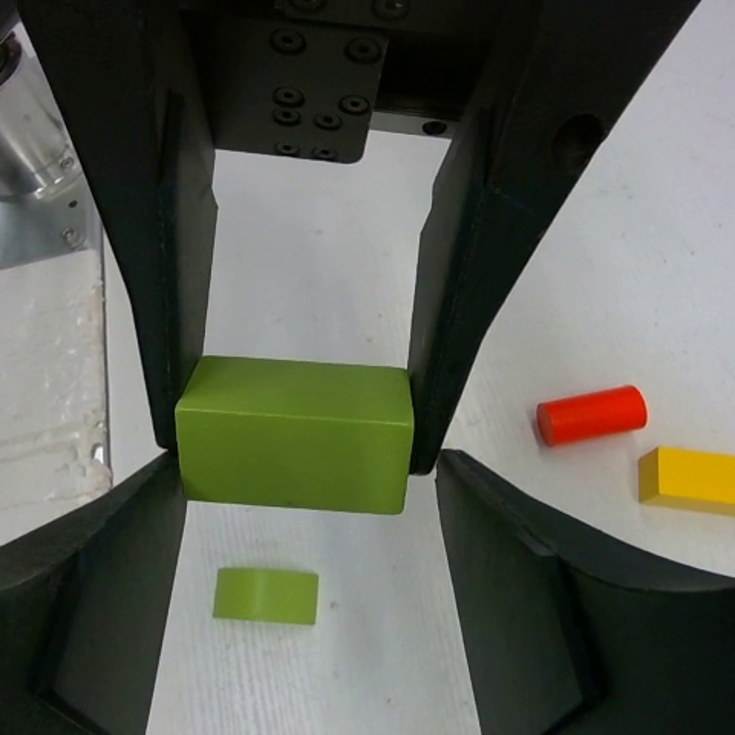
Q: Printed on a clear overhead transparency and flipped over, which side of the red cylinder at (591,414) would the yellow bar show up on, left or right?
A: left
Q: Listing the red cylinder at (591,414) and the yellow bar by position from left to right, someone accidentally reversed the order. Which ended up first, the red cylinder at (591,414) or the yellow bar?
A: the yellow bar
